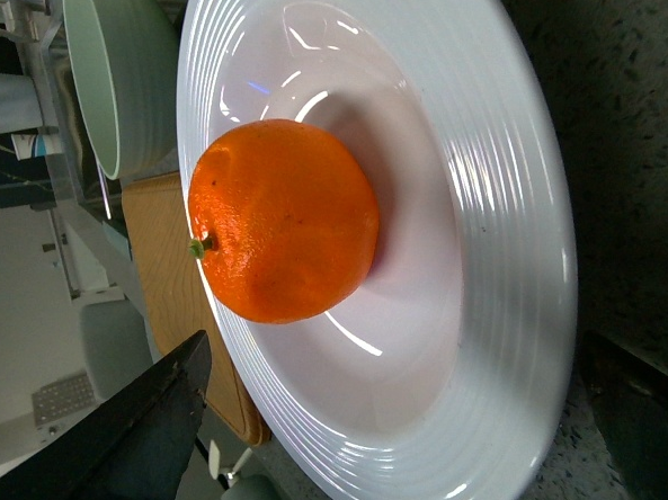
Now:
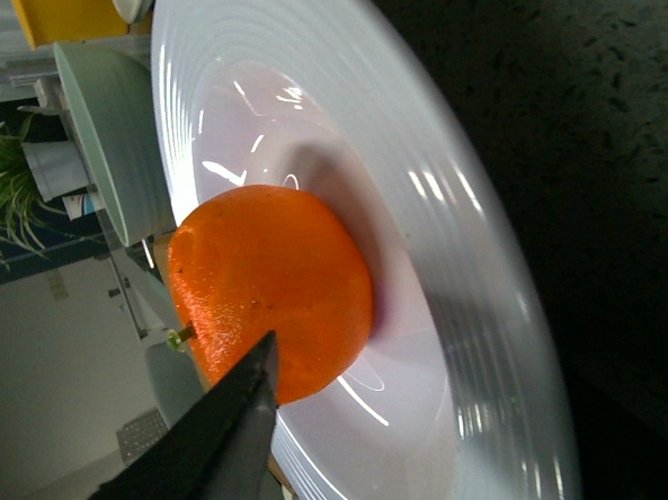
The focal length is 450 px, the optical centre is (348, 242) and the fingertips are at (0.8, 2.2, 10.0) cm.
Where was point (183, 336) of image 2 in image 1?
[204, 245]
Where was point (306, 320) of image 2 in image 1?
[327, 240]
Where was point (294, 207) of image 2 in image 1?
[324, 142]
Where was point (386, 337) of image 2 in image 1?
[383, 276]
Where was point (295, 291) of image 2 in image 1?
[323, 210]
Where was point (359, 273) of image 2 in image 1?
[373, 210]
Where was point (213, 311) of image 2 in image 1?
[246, 219]
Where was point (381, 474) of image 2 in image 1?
[349, 397]
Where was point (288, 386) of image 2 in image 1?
[297, 303]
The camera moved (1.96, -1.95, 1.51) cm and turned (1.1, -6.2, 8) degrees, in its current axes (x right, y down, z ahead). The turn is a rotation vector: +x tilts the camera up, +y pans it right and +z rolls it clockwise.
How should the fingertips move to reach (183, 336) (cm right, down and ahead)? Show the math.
Same point in image 1: (204, 245)
Lens distortion: small
With the camera's turn undone = (204, 245) rotated by (-1.1, 6.2, -8) degrees = (258, 270)
Parallax in x = 258 - 183 = 75 px
Pixels from centre = 258 - 348 = -90 px
Depth = (focal length * move right - pixels from centre * move ahead) / parallax = (450 * 1.96 - (-90) * 1.51) / 75 = (882 - (-135.9)) / 75 = 1017.9 / 75 = 13.6 cm
Right of the camera = (x - centre x) * depth / focal length = (183 - 348) * 13.6 / 450 = -5.0 cm
Down from the camera = (y - centre y) * depth / focal length = (336 - 242) * 13.6 / 450 = 2.8 cm
Offset = (right, down, depth) - fingertips = (-5.0, 2.8, 13.6) - (0.8, 2.2, 10.0) = (-5.8, 0.6, 3.6) cm
Between the fingers? no
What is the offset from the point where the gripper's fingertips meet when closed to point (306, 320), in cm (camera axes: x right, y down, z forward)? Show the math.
Same point in image 1: (327, 240)
Lens distortion: small
With the camera's turn undone = (327, 240) rotated by (-1.1, 6.2, -8) degrees = (376, 248)
Parallax in y = 248 - 320 = -72 px
Pixels from centre = 248 - 242 = 6 px
Depth = (focal length * move down - pixels from centre * move ahead) / parallax = (450 * (-1.95) - 6 * 1.51) / (-72) = (-877.5 - 9.06) / (-72) = -886.56 / (-72) = 12.3 cm
Right of the camera = (x - centre x) * depth / focal length = (306 - 348) * 12.3 / 450 = -1.1 cm
Down from the camera = (y - centre y) * depth / focal length = (320 - 242) * 12.3 / 450 = 2.1 cm
Offset = (right, down, depth) - fingertips = (-1.1, 2.1, 12.3) - (0.8, 2.2, 10.0) = (-1.9, -0.1, 2.3) cm
Between the fingers? no
